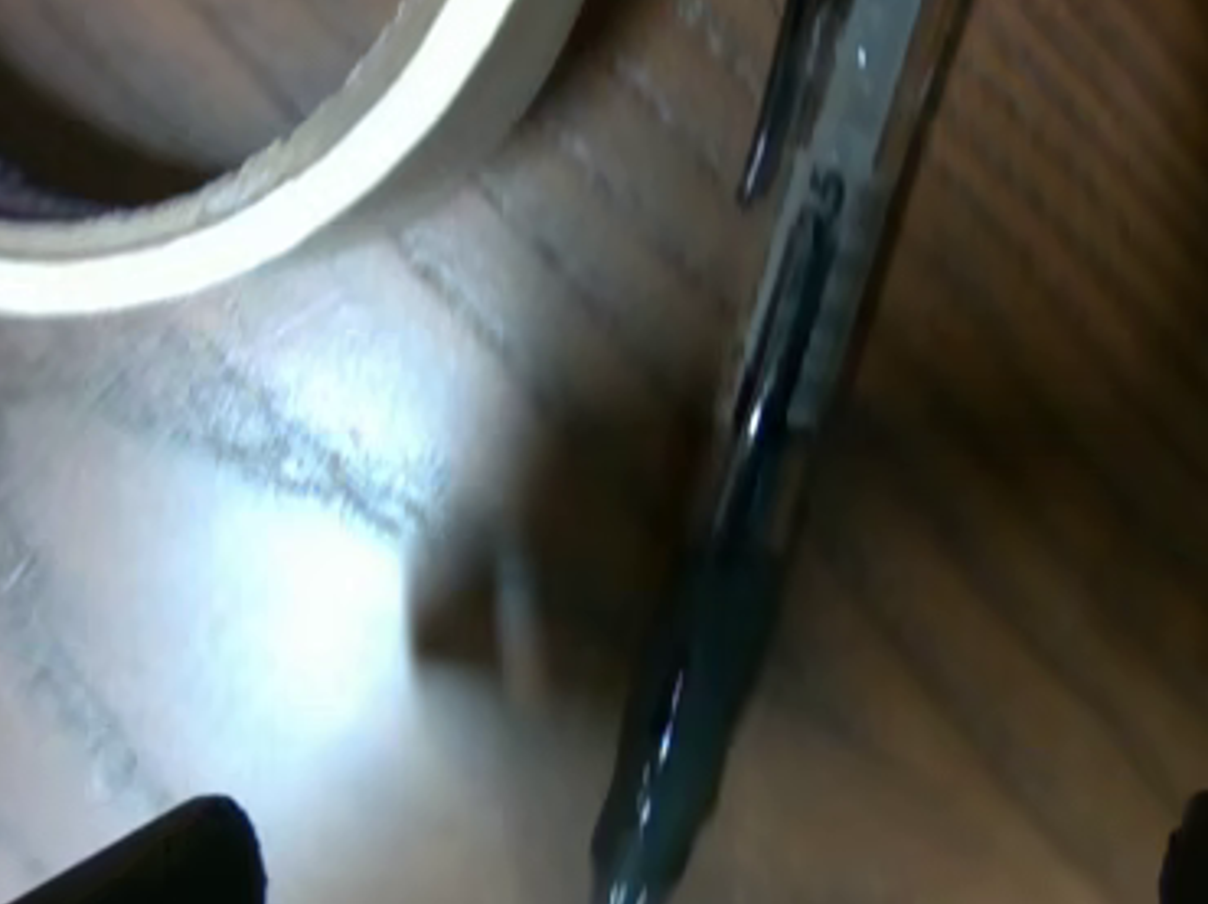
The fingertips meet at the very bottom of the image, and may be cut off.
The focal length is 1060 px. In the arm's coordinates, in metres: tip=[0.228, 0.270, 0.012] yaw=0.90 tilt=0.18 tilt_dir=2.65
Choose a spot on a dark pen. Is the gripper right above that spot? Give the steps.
Dark pen: at (762, 448)
Going straight down, the gripper lands at: (708, 752)
Gap right in the picture ≈ 0.005 m
Gap up in the picture ≈ 0.035 m
Picture right, in the arm's axes = (cos(yaw), sin(yaw)) = (cos(0.90), sin(0.90)) = (0.622, 0.783)
Picture up, in the arm's axes = (-sin(yaw), cos(yaw)) = (-0.783, 0.622)
Move = gap right × picture right + gap up × picture up = 0.005 × (0.622, 0.783) + 0.035 × (-0.783, 0.622) = (-0.024, 0.026) m
Target = tip + move = (0.228, 0.270) + (-0.024, 0.026) = (0.204, 0.296) m
Length of the move = √((-0.024)² + 0.026²) = 0.035 m
Lined up (within 0.02 m)? 0.035 ≥ 0.02, so no
